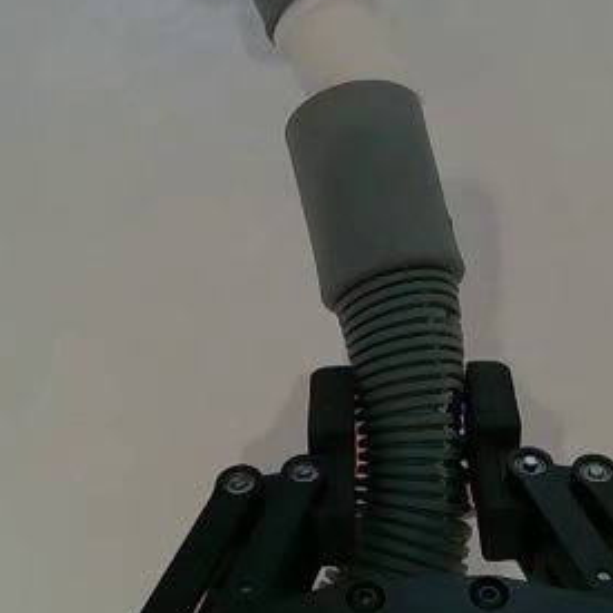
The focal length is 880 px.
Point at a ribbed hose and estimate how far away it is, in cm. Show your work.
Location: (400, 315)
Endpoints: (359, 423), (457, 420)
Apparent size = sqrt((457 - 359)^2 + (423 - 420)^2) = 98 px
True size: about 1.8 cm
Distance = focal length * true size / apparent size = 880 * 1.8 / 98 = 16.2 cm
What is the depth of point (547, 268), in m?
0.291
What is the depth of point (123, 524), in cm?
23.4
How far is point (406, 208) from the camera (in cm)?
17.4
